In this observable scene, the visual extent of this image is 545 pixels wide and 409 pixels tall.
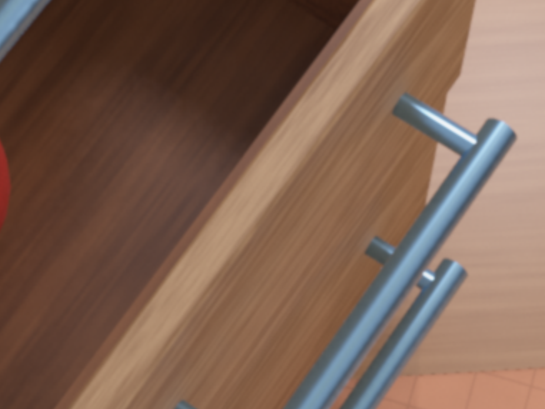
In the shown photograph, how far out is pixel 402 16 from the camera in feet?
1.737

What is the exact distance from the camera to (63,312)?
61.8 centimetres

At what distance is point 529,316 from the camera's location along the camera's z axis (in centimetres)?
76.7

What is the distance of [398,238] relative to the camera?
2.471 ft

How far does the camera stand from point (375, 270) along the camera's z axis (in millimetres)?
749

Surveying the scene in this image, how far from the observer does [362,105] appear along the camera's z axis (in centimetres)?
53.8

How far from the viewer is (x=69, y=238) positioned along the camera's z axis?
2.058 feet

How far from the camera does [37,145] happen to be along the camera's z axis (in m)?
0.639

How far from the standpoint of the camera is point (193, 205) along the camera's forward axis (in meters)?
0.632
